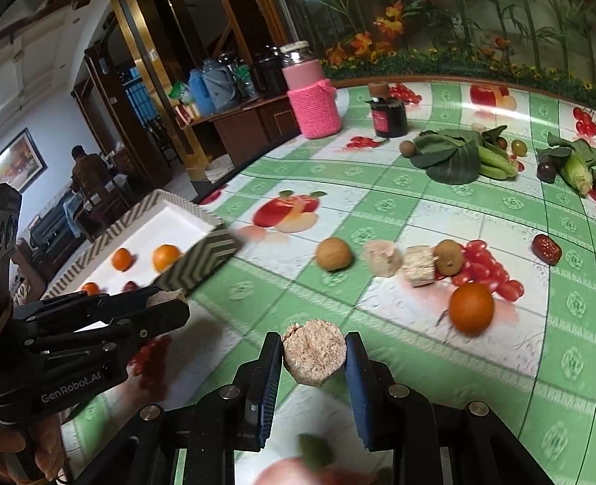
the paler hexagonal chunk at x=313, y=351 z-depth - 0.11 m
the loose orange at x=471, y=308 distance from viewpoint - 0.12 m
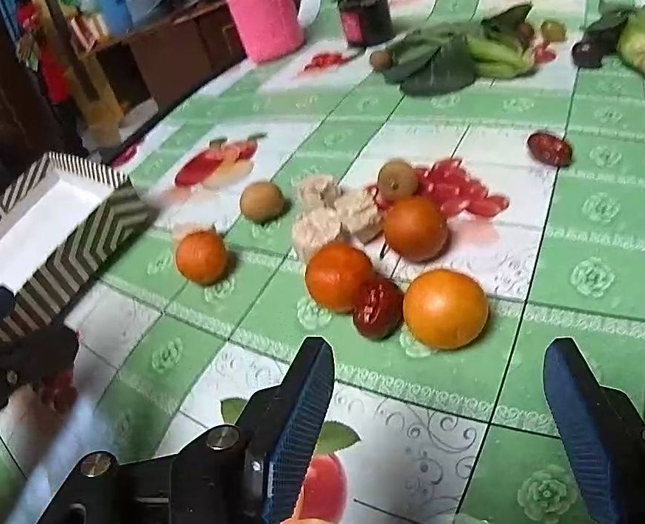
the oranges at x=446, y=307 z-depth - 0.17 m
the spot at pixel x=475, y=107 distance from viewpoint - 0.31 m
